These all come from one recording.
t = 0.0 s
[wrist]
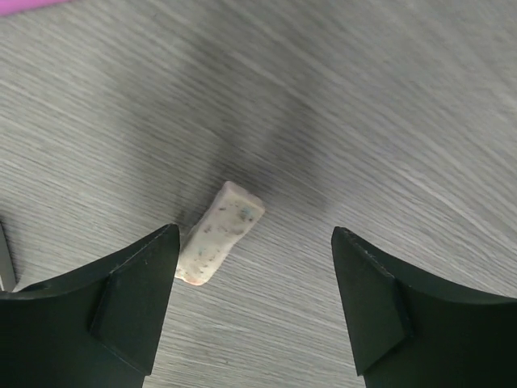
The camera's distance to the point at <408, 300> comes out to 7 cm.
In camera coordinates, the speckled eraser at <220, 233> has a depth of 15 cm.
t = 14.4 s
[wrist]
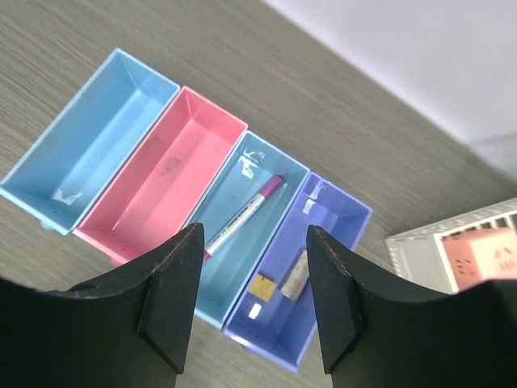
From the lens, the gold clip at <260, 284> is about 34 cm away.
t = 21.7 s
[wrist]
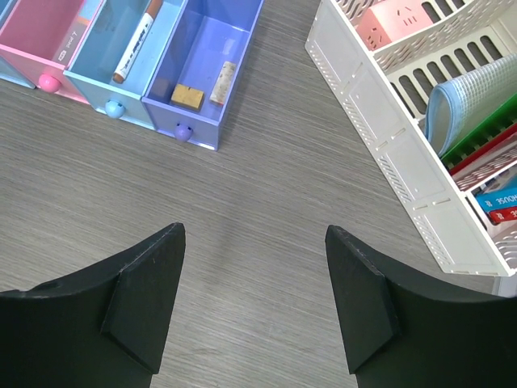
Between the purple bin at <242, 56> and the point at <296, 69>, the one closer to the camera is the purple bin at <242, 56>.
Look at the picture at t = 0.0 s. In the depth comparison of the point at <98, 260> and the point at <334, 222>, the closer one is the point at <98, 260>.
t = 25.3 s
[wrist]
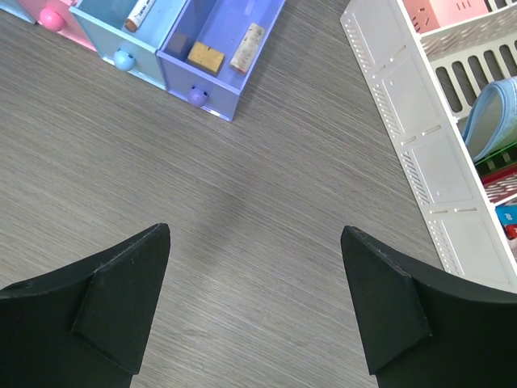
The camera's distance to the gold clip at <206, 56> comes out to 32 cm.
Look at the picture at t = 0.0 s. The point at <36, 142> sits 13 cm from the camera.
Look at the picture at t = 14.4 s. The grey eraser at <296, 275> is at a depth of 35 cm.
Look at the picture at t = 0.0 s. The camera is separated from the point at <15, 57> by 11 cm.
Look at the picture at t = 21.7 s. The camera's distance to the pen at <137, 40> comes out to 37 cm.
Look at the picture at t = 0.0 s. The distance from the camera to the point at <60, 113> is 12 cm.
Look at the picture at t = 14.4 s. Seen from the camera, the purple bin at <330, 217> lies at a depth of 38 cm.
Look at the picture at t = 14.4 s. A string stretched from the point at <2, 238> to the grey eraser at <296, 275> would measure 31 cm.
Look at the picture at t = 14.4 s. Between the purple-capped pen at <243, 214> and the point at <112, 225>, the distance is 14 cm.
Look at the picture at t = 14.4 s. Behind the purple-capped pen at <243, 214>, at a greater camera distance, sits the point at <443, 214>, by 5 cm.
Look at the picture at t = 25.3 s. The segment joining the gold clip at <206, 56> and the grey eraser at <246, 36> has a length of 5 cm.
